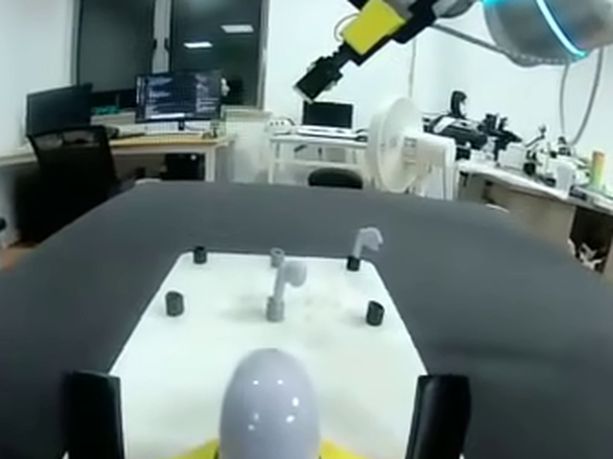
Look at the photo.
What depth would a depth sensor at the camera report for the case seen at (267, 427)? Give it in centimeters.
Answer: about 7 centimetres
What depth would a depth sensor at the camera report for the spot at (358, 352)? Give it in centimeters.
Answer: about 19 centimetres
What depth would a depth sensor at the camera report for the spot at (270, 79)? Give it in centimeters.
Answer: about 270 centimetres
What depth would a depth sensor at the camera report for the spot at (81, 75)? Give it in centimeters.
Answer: about 274 centimetres
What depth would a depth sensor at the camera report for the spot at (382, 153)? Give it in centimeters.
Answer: about 118 centimetres
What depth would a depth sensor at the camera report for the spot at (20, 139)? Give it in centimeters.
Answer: about 229 centimetres
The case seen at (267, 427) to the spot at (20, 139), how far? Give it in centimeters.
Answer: about 318 centimetres
